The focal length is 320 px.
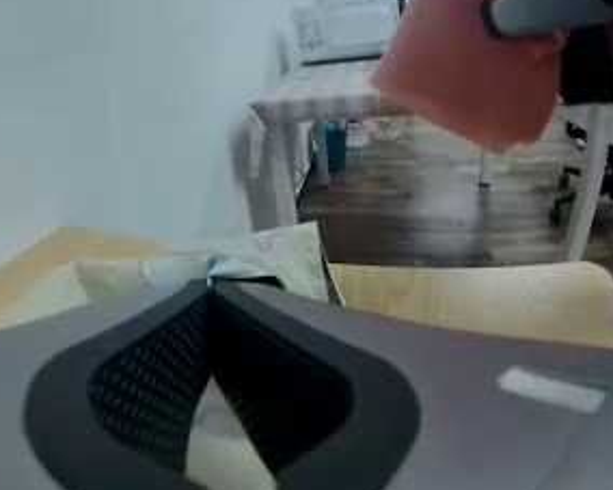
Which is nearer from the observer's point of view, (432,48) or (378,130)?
(432,48)

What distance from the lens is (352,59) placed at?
4.034 ft

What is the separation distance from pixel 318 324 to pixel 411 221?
188.5cm

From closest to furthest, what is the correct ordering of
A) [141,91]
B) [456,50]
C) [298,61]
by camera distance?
[456,50], [141,91], [298,61]

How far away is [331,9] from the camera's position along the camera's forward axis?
3.582ft

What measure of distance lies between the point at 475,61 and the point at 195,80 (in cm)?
68.5

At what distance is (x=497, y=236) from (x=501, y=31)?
1.836 metres

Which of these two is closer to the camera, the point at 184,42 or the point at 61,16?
the point at 61,16

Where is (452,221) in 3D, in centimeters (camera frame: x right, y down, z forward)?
(80.9, -9.7, 186.9)

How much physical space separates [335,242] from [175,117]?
4.059ft

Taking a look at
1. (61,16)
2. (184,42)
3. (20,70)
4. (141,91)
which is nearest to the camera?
(20,70)

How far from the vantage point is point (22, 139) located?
295 millimetres

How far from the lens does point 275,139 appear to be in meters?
0.882

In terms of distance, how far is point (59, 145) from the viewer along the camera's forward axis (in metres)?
0.353

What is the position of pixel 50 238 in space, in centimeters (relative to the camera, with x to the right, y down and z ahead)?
(-33.8, 1.6, 36.4)

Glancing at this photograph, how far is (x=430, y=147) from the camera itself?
2.637 m

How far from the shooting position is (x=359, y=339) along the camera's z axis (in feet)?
0.281

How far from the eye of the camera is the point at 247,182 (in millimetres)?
1046

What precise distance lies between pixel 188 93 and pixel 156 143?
173 millimetres

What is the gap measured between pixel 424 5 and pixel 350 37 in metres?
1.239

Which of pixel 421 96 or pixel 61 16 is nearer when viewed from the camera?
pixel 421 96

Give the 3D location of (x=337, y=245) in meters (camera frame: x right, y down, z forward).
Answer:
(0.158, 0.002, 1.739)

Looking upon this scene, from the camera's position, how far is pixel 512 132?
18.5 cm
